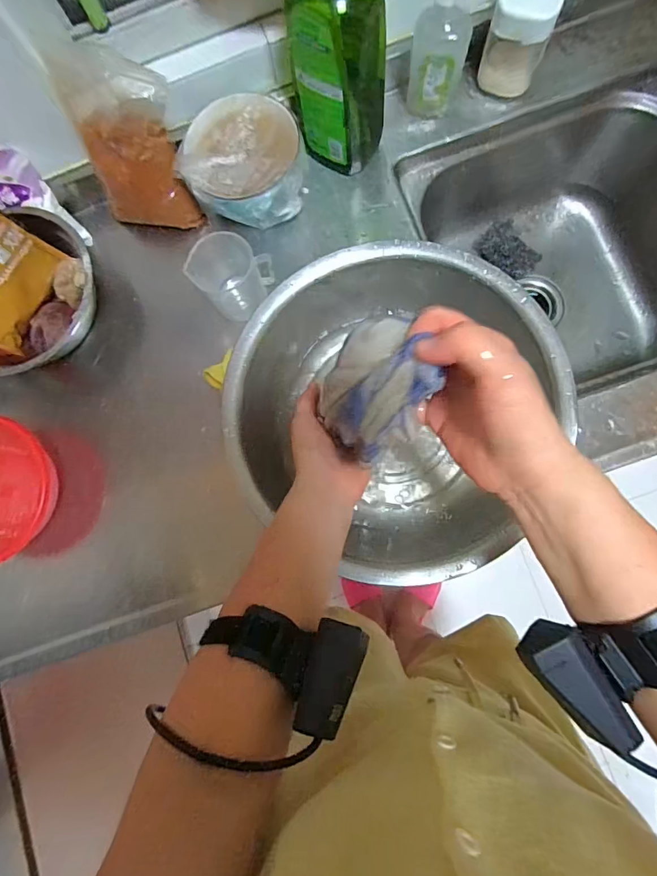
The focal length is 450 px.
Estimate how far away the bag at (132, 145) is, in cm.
52.4
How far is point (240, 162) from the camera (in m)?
0.497
